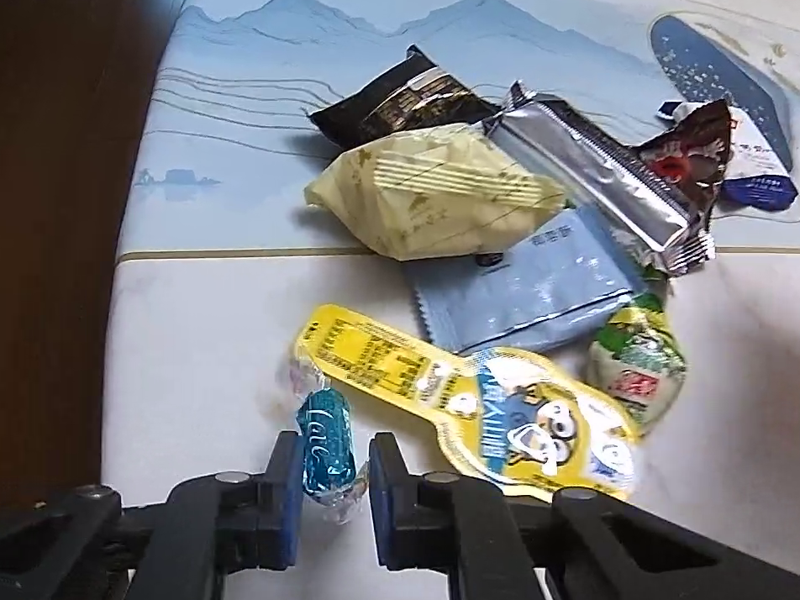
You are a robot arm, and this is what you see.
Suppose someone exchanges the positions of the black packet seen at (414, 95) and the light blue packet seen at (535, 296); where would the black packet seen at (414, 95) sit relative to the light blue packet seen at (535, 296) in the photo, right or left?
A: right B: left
A
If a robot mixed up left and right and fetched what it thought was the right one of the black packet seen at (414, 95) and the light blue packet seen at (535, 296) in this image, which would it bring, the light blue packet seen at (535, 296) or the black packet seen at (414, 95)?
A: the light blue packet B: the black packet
B
